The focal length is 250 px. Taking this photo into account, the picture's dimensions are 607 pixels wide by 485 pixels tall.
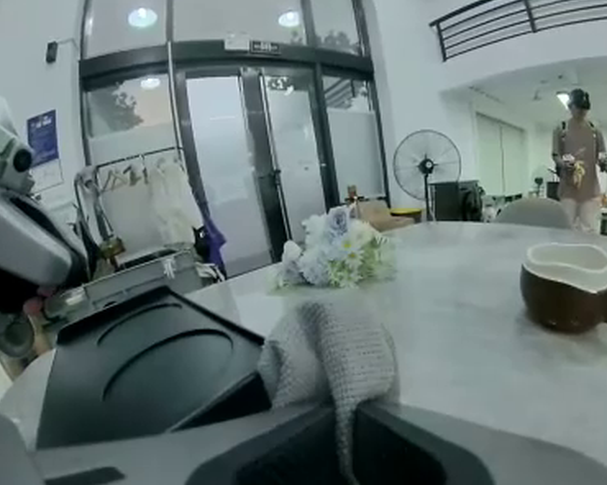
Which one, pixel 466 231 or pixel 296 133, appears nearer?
pixel 466 231

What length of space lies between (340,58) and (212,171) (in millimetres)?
2184

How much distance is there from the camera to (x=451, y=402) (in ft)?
0.41

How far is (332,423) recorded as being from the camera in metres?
0.08

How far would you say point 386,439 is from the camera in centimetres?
6.7

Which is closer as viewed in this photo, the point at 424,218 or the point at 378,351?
the point at 378,351

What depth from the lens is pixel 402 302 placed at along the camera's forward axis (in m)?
0.28

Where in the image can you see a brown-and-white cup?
(578,284)

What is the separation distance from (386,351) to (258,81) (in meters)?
3.20

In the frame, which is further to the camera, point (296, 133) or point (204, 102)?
point (296, 133)

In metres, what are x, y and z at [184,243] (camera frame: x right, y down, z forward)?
(-1.058, -0.010, 2.162)

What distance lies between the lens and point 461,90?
317.0cm

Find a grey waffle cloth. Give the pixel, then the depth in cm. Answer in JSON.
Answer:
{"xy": [328, 343], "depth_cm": 10.2}

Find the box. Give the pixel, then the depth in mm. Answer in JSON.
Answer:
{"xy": [145, 367], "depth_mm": 132}

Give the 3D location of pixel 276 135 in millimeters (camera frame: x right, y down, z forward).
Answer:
(-326, -1222, 2788)

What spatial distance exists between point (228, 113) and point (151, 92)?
2.678 feet

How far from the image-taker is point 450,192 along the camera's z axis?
8.983ft

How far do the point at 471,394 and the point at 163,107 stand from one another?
3026 mm

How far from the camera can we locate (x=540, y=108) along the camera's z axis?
318.9 centimetres

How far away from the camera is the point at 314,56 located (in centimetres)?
276.6
